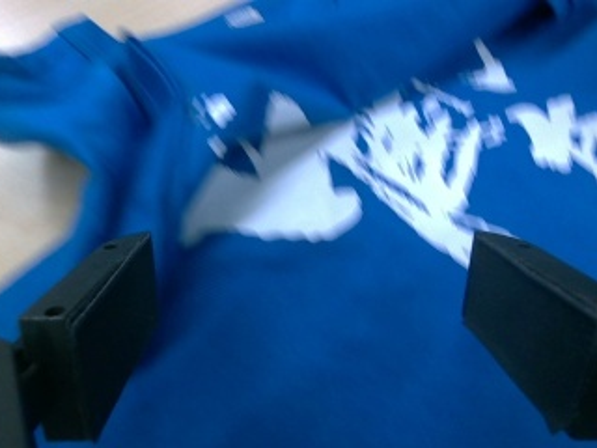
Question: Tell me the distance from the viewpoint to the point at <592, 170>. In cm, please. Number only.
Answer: 15

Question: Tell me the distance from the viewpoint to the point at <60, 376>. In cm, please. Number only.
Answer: 6

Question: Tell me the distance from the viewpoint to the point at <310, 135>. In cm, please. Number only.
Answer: 15

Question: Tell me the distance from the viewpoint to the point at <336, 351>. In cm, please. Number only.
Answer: 11

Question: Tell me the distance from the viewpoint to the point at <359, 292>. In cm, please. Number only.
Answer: 12

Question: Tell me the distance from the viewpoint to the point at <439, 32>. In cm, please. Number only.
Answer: 17

